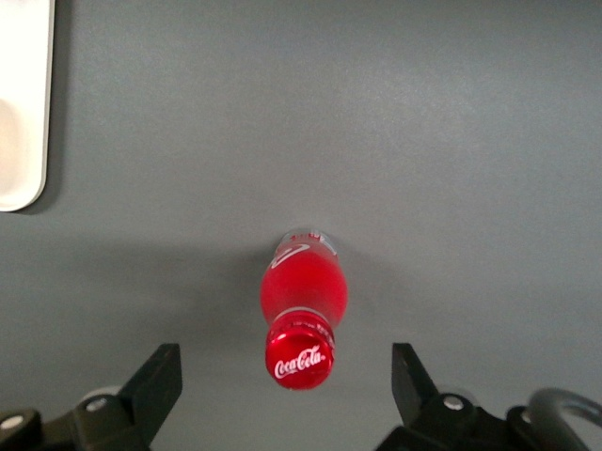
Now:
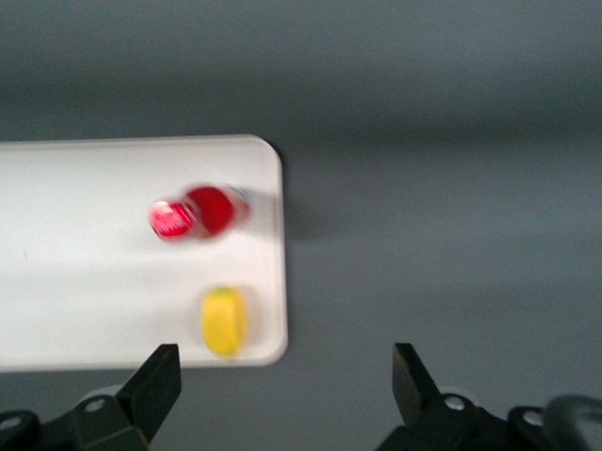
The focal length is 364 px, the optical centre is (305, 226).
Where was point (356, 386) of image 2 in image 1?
[140, 278]
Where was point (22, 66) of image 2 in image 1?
out of view
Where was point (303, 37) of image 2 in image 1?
out of view
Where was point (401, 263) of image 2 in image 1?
[225, 110]
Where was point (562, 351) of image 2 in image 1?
[437, 284]
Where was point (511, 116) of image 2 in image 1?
out of view
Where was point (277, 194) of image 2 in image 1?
out of view
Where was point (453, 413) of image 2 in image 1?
on the gripper
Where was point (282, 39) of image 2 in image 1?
out of view
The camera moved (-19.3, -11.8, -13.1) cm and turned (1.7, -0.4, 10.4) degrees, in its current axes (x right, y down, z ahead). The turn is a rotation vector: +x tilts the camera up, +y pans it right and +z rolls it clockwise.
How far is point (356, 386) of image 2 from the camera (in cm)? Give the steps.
Same point in image 1: (140, 278)
Lens distortion: small
Without the rotation = (140, 278) rotated by (-1.7, 0.4, -10.4) degrees = (155, 318)
Shift in x = 155 − 356 = -201 px
Pixels from centre = 155 − 305 = -150 px
Depth = (focal length × move right − pixels from centre × move ahead) ÷ shift = (364 × (-19.3) − (-150) × (-13.1)) ÷ (-201) = (-7025.2 − 1965) ÷ (-201) = -8990.2 ÷ (-201) = 44.7 cm
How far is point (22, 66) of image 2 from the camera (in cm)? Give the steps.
Same point in image 1: out of view, so can't triangulate
Depth by eye ≈ 40.8 cm
